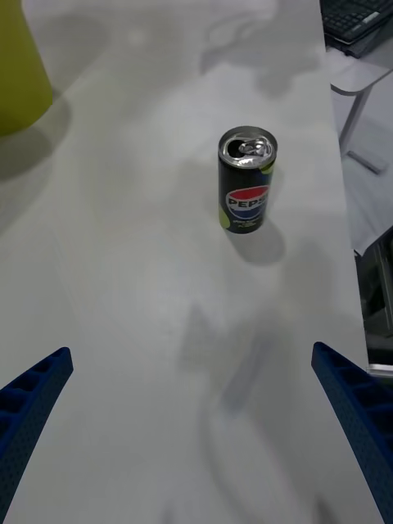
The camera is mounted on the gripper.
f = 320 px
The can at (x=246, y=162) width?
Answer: 1.9 in
